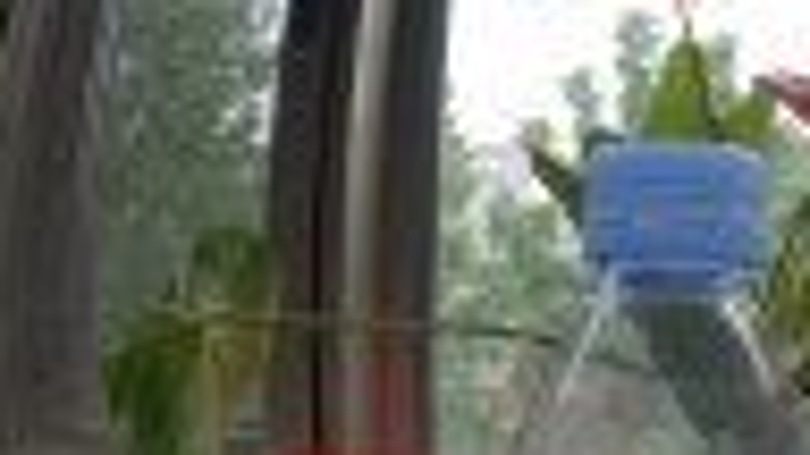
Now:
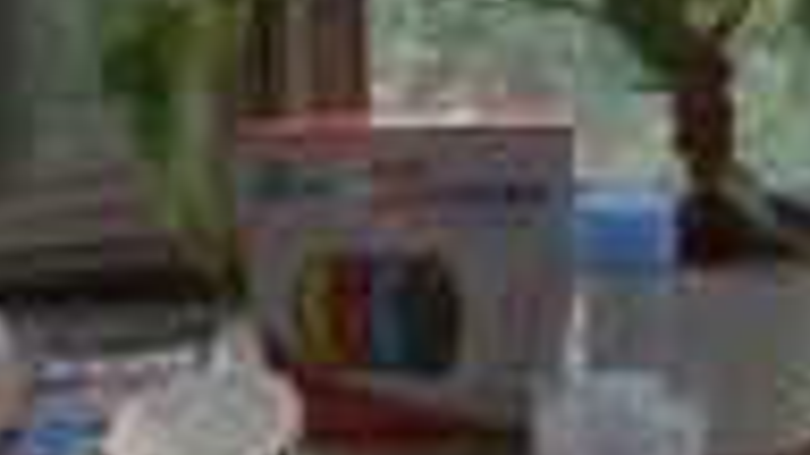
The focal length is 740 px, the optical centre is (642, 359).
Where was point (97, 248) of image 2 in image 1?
out of view
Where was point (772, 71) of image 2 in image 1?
out of view
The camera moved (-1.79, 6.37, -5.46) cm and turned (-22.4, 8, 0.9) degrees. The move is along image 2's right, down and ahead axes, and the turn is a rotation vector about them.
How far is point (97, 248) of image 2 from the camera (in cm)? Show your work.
Same point in image 1: out of view, so can't triangulate
Depth ≈ 61.6 cm
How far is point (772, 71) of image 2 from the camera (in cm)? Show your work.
Same point in image 1: out of view, so can't triangulate
Depth ≈ 74.1 cm
